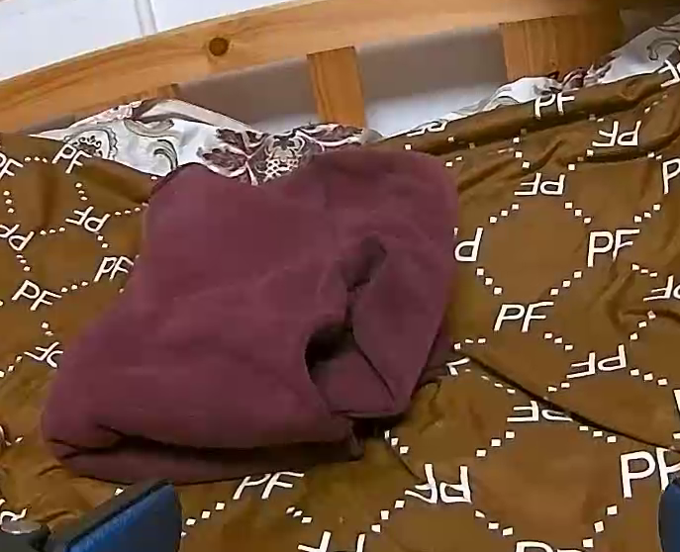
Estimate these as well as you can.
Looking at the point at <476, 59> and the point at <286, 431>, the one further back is the point at <476, 59>.
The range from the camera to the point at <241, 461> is 0.384 m.
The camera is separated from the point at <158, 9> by 0.773 m.
